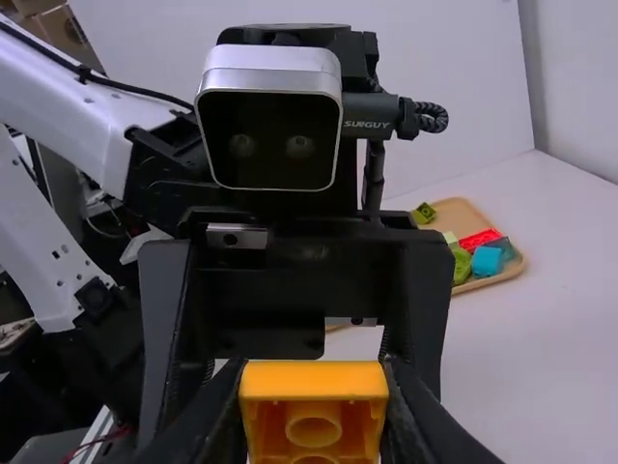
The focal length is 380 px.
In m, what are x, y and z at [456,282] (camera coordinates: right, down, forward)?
(0.192, 0.061, 0.497)

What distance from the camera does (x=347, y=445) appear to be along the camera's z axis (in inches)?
3.43

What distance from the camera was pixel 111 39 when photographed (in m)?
0.676

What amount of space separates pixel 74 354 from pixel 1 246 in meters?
0.120

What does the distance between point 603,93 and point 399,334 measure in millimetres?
678

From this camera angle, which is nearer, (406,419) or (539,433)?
(406,419)

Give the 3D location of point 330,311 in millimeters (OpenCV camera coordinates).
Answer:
(8, 30, 154)

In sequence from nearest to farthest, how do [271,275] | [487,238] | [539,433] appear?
1. [271,275]
2. [539,433]
3. [487,238]

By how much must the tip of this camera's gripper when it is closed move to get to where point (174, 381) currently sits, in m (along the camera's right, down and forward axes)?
(-0.040, 0.007, 0.015)

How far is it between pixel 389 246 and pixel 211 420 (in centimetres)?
9.6

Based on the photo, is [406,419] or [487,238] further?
[487,238]

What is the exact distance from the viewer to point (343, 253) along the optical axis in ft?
0.475

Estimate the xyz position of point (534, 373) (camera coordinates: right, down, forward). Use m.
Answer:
(0.218, 0.133, 0.365)

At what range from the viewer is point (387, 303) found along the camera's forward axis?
0.152 metres

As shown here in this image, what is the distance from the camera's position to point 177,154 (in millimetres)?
227

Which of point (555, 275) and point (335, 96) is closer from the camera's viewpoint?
point (335, 96)

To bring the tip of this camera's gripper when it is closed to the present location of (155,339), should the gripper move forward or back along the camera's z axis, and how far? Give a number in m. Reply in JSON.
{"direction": "forward", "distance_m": 0.020}

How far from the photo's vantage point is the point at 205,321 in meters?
0.139

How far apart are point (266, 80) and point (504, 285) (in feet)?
1.561

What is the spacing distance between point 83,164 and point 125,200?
39 millimetres

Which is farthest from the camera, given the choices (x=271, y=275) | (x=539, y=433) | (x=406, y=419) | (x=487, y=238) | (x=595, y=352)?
(x=487, y=238)

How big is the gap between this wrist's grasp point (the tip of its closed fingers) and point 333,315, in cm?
6.1

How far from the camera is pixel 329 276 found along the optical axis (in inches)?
5.89

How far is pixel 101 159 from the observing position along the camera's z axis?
0.237 m

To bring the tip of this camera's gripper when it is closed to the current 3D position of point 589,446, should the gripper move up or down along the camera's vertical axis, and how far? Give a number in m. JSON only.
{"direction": "down", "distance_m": 0.131}

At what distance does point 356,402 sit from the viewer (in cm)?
8.3

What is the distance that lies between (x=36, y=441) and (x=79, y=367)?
297 mm
